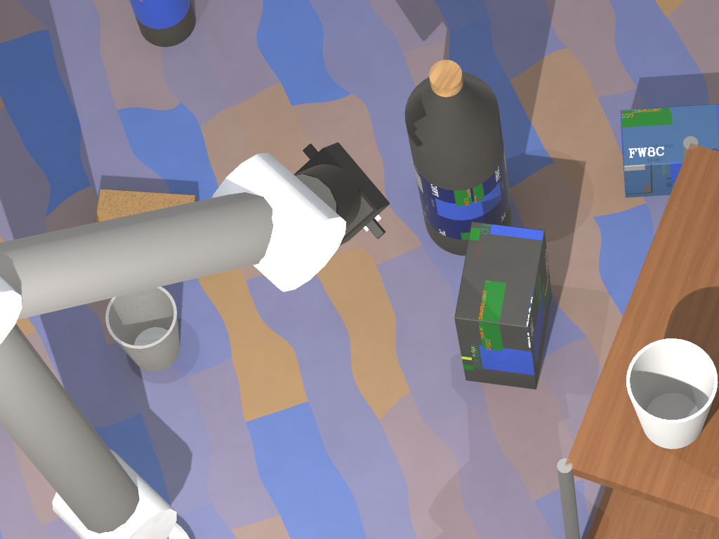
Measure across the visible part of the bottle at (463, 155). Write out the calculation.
Real size ≈ 8.7 cm
Edge pixels: (413, 165), (504, 148)
Apparent size = √((504 - 413)² + (165 - 148)²) = 93 px
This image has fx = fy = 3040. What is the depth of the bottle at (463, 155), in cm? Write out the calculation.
Depth = focal length · real size / apparent size = 3040 · 8.7 / 93 = 284.4 cm
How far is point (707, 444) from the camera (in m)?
2.611
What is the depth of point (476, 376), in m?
2.960
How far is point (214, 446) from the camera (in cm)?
297.4
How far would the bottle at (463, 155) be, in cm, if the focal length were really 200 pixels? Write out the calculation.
Depth = focal length · real size / apparent size = 200 · 8.7 / 93 = 18.7 cm
